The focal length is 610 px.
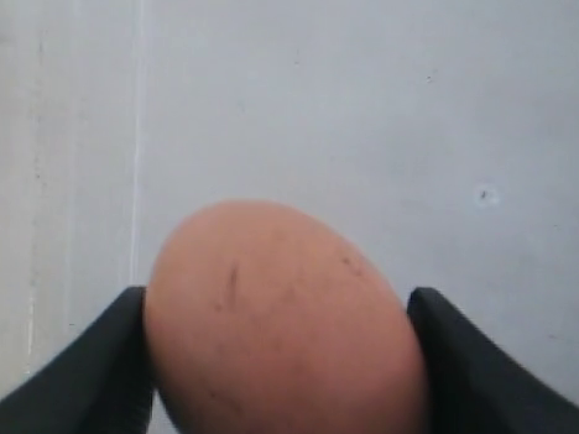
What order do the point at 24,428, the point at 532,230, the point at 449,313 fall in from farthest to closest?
1. the point at 532,230
2. the point at 449,313
3. the point at 24,428

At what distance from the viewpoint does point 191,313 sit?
9.5 centimetres

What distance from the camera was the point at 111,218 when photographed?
213mm

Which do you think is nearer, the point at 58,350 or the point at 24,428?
the point at 24,428

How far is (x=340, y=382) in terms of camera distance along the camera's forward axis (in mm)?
90

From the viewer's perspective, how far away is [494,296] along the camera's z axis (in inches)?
7.79

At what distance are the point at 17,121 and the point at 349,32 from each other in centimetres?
11.9

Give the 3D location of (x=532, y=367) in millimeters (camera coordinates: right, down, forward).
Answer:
(75, 47, 198)

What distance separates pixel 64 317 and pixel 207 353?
14.3 centimetres

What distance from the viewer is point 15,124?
0.713 ft

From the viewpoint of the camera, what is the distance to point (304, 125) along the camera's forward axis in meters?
0.201

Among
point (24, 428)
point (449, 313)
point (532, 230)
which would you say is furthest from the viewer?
point (532, 230)

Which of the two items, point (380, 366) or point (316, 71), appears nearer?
point (380, 366)

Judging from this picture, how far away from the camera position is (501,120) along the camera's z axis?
7.54 inches

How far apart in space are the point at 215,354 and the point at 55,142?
0.491ft

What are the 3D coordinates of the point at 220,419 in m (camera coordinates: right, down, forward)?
(-0.010, 0.029, 0.092)

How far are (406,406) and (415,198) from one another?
0.110m

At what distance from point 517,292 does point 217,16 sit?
0.131 meters

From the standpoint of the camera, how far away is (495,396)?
8.5 cm

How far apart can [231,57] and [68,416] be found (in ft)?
0.481

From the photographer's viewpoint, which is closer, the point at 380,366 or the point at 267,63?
the point at 380,366

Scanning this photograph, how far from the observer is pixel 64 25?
0.214 metres

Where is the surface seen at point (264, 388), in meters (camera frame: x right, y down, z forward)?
(-0.004, 0.024, 0.090)
